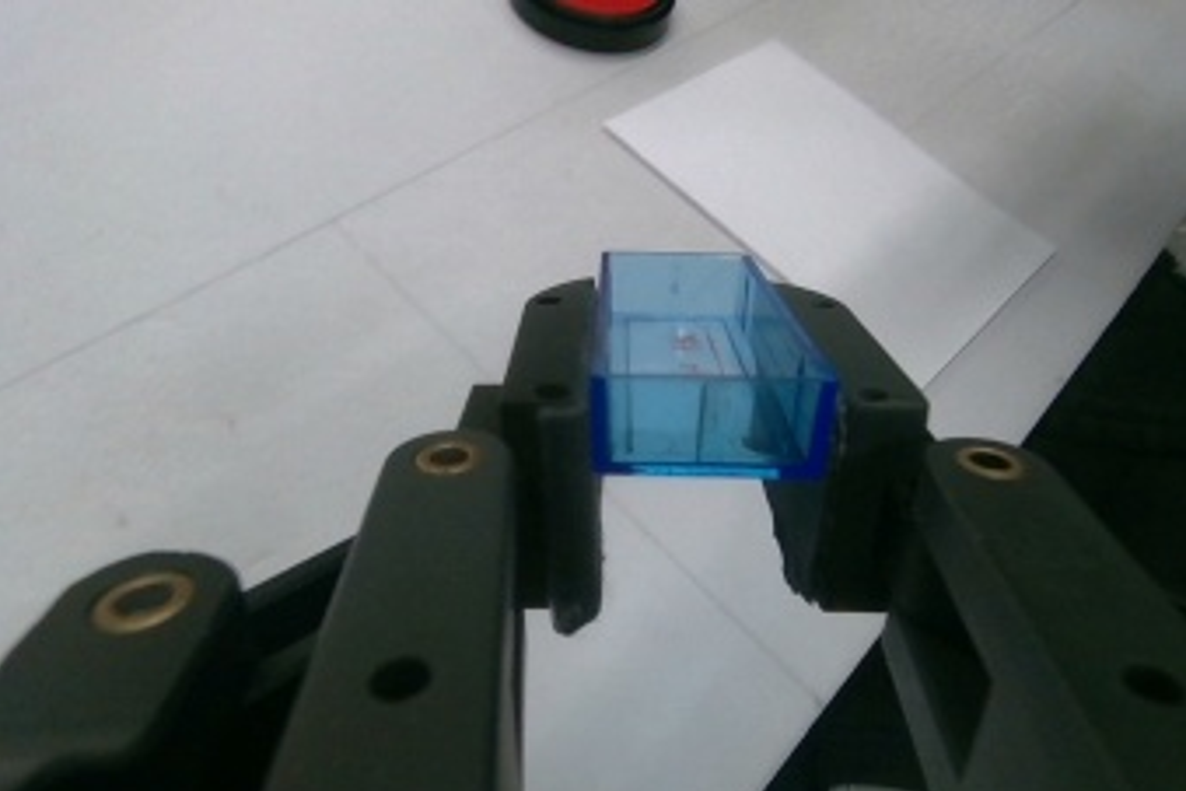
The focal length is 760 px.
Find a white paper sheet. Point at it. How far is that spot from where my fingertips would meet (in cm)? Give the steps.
Where the fingertips would meet: pixel (660, 387), depth ≈ 10.8 cm
White paper sheet: pixel (869, 229), depth ≈ 28.0 cm
Forward = object depth − fingertip depth = 28.0 − 10.8 = 17.2 cm
Right of the fingertips ≈ 8.5 cm
Down from the fingertips ≈ -6.6 cm
Distance = √(forward² + right² + down²) = √(17.2² + 8.5² + (-6.6)²) = 20.3 cm
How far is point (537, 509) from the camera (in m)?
0.087
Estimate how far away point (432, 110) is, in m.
0.268
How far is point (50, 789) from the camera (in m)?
0.043
